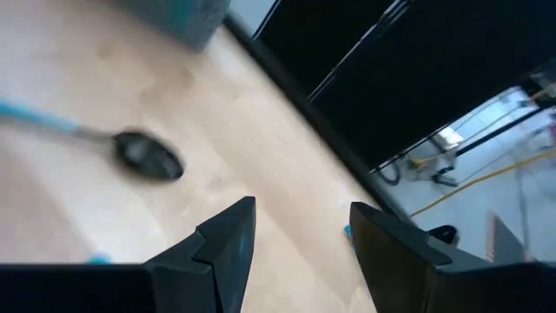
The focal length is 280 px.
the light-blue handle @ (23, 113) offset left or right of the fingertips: Left 210 millimeters.
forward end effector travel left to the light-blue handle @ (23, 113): 119 millimeters.
